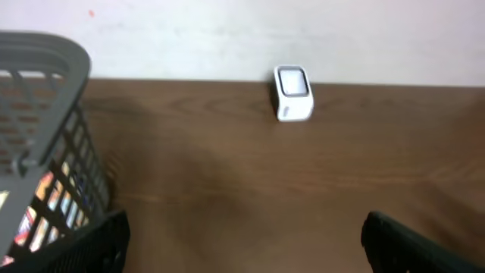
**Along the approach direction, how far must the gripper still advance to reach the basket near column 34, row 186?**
About 2.9 inches.

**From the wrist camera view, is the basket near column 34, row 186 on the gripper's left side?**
Yep.

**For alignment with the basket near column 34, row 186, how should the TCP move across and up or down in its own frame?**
Left: 6.1 inches, then down: 1.6 inches.

